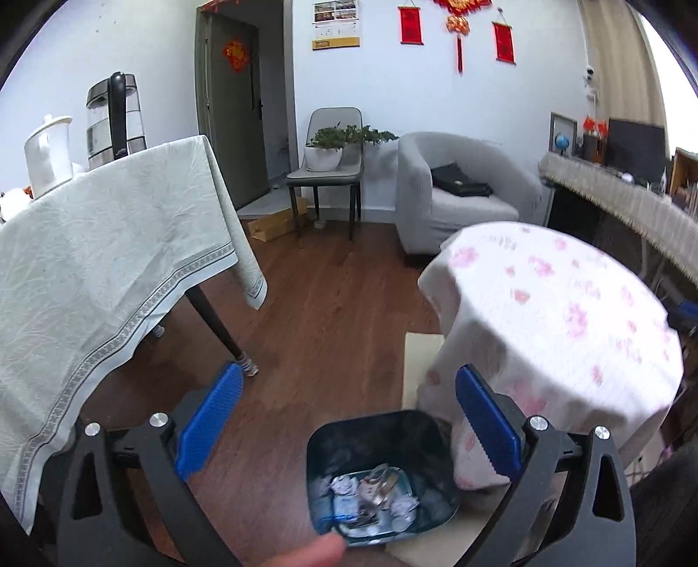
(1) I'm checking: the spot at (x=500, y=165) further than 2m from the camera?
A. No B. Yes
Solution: A
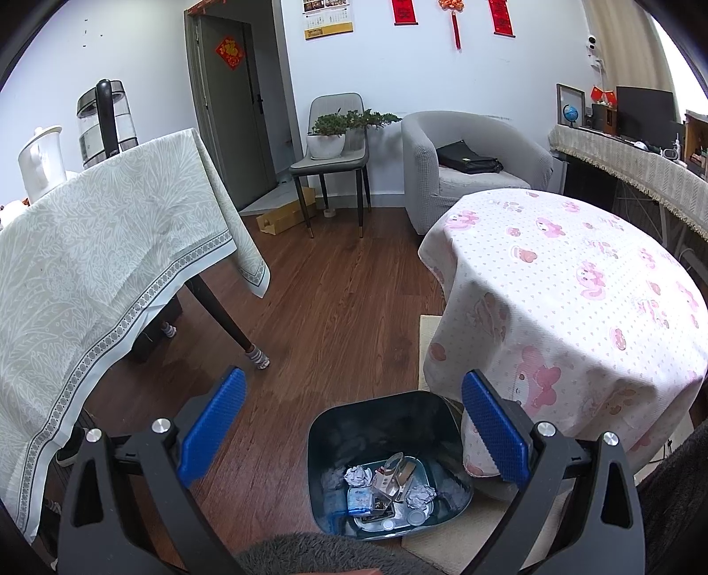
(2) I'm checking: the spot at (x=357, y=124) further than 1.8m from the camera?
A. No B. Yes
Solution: A
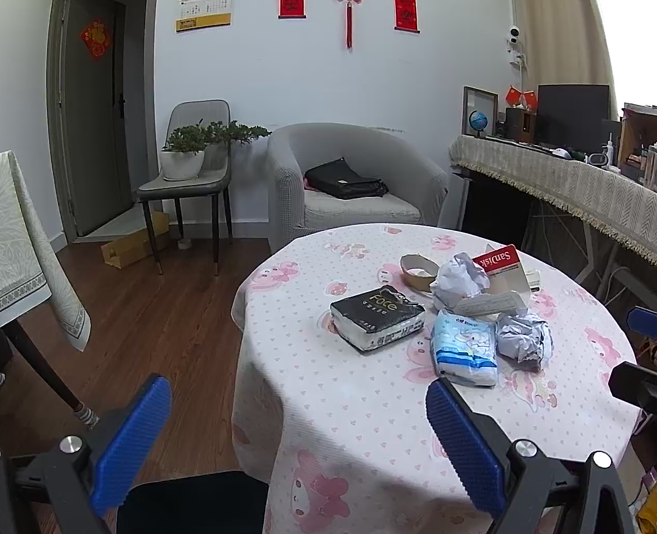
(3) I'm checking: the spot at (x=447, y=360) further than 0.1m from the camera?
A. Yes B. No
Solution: A
